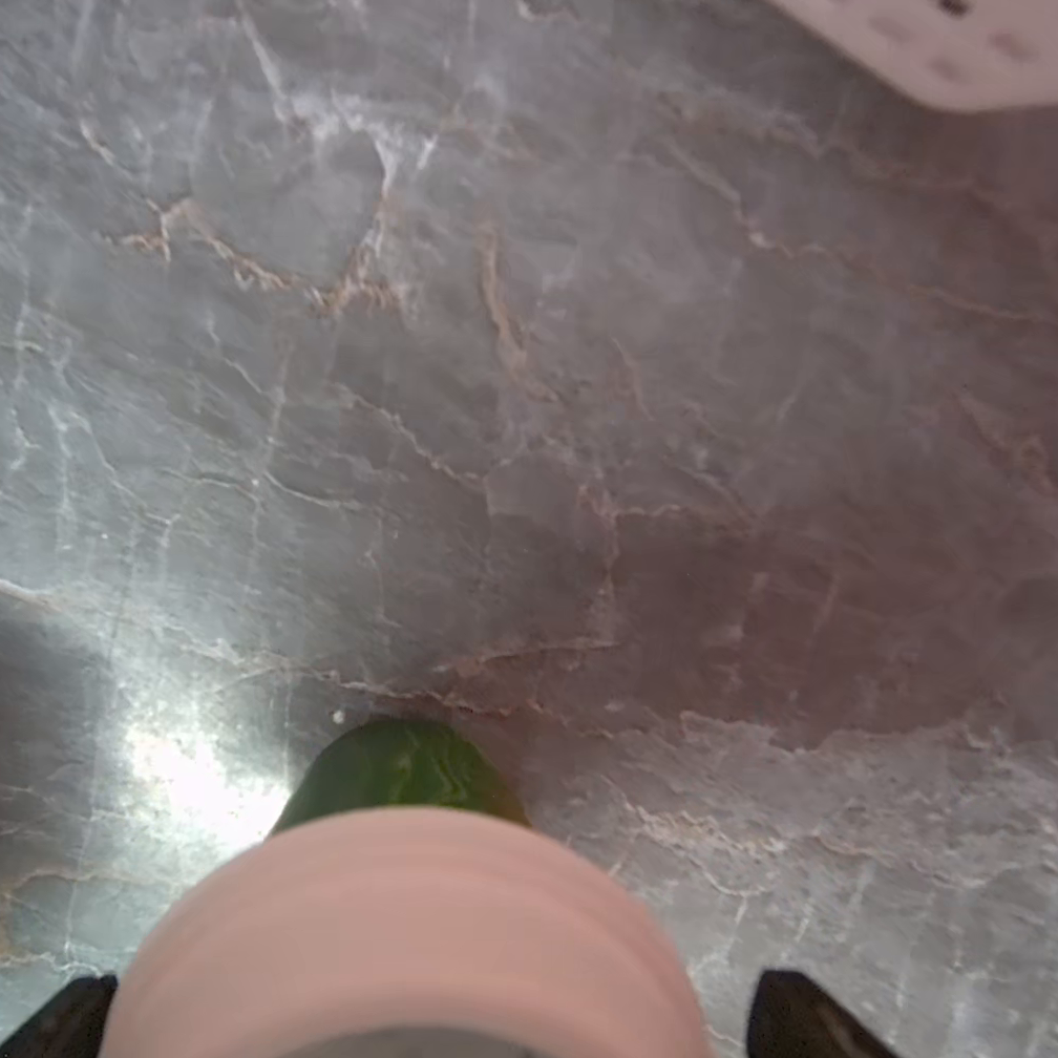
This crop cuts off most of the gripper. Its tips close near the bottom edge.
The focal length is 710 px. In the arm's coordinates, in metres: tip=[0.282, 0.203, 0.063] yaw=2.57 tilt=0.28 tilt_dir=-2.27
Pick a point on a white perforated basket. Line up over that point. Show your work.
White perforated basket: pixel (968, 59)
Where the gripper would land: (423, 827)
Error right in the image ≈ 0.089 m
Error up in the image ≈ 0.130 m
Image right, in the arm's axes = (cos(yaw), sin(yaw)) = (cos(2.57), sin(2.57)) = (-0.841, 0.541)
Image up, in the arm's axes = (-sin(yaw), cos(yaw)) = (-0.541, -0.841)
Move = error right · image right + error up · image up = 0.089 · (-0.841, 0.541) + 0.130 · (-0.541, -0.841) = (-0.145, -0.061) m
Goal = tip + move = (0.282, 0.203) + (-0.145, -0.061) = (0.137, 0.142) m
Distance to move = √((-0.145)² + (-0.061)²) = 0.157 m
Lined up before the move (within 0.02 m)? 0.157 ≥ 0.02, so no
